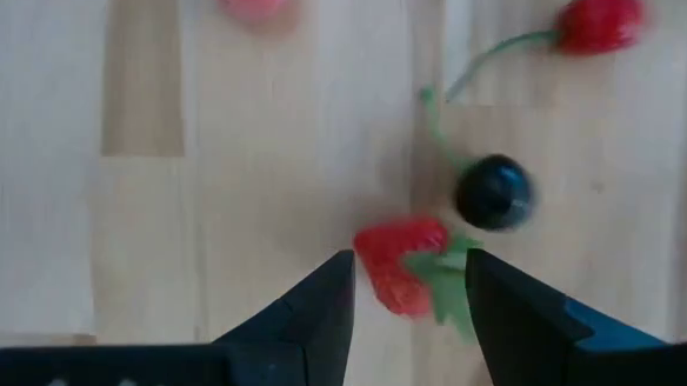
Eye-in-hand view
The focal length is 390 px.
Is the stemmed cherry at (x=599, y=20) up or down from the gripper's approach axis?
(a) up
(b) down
(a)
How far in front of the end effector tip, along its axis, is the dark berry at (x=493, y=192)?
1.5 centimeters
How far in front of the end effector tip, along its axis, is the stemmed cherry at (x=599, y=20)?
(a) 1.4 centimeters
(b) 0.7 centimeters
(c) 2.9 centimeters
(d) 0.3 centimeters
(c)
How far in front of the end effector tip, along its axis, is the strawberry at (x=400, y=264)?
0.7 centimeters
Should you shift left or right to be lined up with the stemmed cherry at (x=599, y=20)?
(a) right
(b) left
(a)
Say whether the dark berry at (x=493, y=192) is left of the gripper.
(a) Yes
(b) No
(b)
